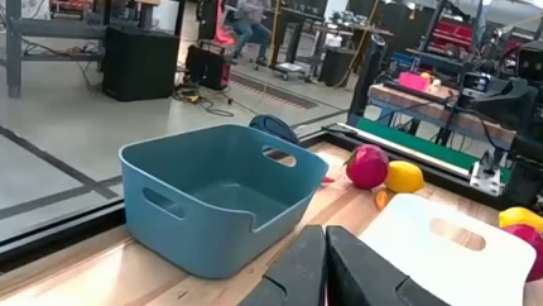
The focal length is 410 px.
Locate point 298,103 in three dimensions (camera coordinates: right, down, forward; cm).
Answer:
(32.6, -58.2, 487.2)

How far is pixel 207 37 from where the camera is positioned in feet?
15.020

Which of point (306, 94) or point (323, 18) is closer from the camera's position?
point (323, 18)

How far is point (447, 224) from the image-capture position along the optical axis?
417mm

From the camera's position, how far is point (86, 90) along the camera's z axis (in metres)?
3.725

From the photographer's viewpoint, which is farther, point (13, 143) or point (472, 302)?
point (13, 143)

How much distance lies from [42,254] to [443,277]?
0.372 meters

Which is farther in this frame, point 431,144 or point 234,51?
point 234,51

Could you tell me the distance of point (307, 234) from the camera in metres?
0.097

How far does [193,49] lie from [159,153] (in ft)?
14.097

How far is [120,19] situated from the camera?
385.9cm

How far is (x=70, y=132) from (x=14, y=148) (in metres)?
0.428

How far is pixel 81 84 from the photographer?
3.828 metres

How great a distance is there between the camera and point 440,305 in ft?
0.202

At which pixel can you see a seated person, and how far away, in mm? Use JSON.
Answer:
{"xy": [251, 14], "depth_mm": 4489}

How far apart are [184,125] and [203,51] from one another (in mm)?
1327

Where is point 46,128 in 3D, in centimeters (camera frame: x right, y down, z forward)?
(-149.9, -16.0, 279.8)

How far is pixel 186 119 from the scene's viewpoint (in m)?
3.622
